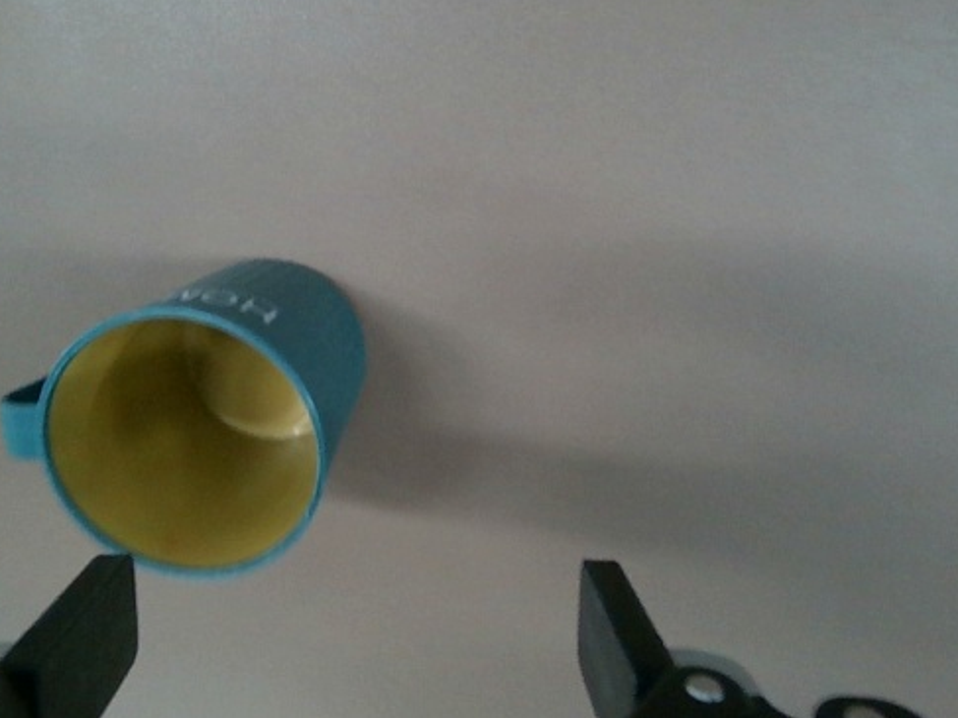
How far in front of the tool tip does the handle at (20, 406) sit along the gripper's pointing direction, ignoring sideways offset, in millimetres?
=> Something like 73 millimetres.
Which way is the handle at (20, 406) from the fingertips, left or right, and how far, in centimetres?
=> For the handle at (20, 406): 11.1 centimetres to the left.
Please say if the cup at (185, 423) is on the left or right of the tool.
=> Looks like left.
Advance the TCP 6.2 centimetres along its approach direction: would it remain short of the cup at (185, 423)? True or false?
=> True.
